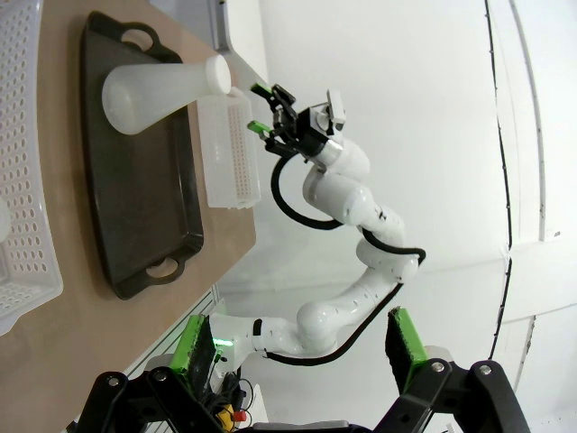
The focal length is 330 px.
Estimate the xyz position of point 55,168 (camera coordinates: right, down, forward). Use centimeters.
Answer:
(-26.3, -5.9, 30.2)

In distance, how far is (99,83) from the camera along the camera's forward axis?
1.216 ft

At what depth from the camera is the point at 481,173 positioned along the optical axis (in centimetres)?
152.1

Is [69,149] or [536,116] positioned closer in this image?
[69,149]

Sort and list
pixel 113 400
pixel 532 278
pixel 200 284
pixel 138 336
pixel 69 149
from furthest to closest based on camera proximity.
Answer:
pixel 532 278 → pixel 200 284 → pixel 138 336 → pixel 69 149 → pixel 113 400

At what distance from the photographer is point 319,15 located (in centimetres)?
144.4

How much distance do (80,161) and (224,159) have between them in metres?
0.384

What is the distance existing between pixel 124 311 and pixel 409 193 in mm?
1491

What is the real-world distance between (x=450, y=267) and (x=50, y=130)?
1.847m

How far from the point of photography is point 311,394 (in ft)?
6.443

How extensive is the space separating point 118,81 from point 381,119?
4.576 feet

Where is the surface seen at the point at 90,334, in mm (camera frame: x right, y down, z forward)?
(-241, 139, 333)

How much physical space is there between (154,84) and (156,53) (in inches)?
8.32

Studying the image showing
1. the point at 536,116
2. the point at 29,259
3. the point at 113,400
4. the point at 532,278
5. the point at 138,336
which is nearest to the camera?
the point at 113,400

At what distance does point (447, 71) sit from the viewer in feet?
4.653

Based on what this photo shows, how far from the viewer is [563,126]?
54.03 inches

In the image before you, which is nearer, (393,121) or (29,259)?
(29,259)

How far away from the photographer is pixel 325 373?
1919 mm

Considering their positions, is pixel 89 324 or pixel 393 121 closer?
pixel 89 324

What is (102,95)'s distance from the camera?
1.241 ft

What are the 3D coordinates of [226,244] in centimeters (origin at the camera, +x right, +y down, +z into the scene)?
(-15.5, 6.2, 82.3)

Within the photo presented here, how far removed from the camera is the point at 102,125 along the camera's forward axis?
1.253 feet

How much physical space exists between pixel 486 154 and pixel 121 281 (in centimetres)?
173.7
